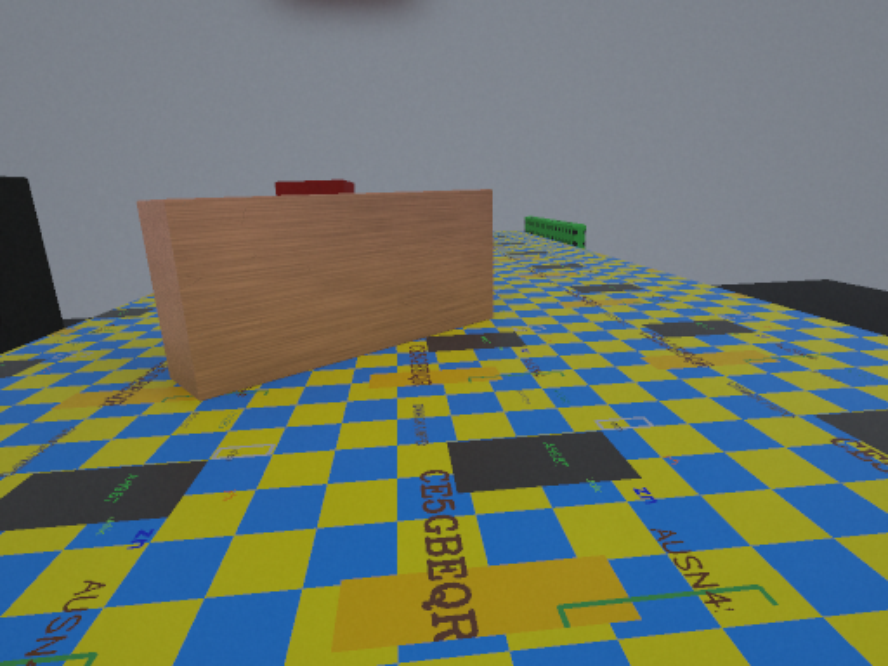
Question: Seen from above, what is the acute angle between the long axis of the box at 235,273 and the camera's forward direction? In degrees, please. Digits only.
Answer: 47

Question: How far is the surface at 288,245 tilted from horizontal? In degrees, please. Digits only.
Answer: 90

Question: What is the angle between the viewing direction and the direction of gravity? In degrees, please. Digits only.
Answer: 74

